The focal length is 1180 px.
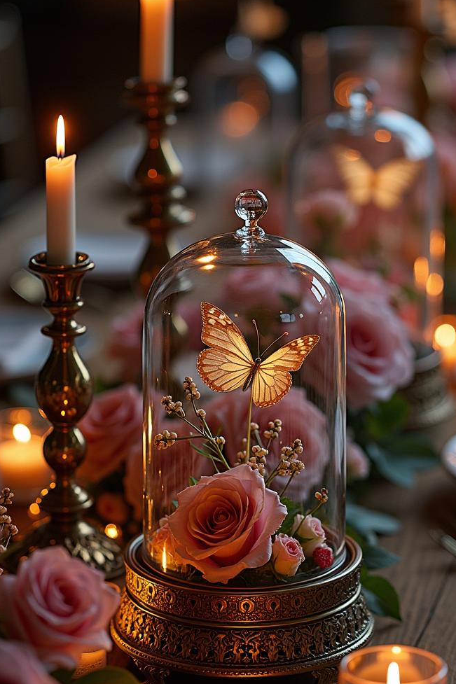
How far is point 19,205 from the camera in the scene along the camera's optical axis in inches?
169

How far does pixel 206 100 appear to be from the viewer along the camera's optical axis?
3078mm

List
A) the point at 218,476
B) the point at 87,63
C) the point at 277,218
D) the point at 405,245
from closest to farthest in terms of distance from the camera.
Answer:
the point at 218,476 → the point at 405,245 → the point at 277,218 → the point at 87,63

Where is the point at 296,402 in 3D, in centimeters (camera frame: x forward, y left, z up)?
(108, -6, -6)

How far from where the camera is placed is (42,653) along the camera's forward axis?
0.76 meters

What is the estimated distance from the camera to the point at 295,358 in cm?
100

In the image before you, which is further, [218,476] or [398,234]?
[398,234]

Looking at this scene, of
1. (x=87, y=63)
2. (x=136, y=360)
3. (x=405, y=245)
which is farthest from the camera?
(x=87, y=63)

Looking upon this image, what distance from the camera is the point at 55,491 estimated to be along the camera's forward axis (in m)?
1.14

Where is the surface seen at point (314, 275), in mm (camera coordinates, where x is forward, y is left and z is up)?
(1091, -79, 61)

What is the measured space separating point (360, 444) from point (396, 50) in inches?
81.2

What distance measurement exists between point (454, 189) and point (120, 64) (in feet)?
15.5

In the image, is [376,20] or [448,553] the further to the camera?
[376,20]

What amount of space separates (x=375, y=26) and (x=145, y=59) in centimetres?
447

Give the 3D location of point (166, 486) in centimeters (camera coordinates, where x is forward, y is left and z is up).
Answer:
(107, 6, -13)

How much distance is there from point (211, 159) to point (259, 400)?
2107 millimetres

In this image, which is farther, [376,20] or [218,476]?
[376,20]

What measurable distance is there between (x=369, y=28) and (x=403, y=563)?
14.9 feet

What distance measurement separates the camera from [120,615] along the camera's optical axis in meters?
1.02

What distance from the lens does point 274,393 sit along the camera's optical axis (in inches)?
39.5

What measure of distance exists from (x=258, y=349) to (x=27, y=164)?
126 inches

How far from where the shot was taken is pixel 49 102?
6944mm

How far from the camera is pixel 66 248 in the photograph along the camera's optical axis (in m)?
1.05
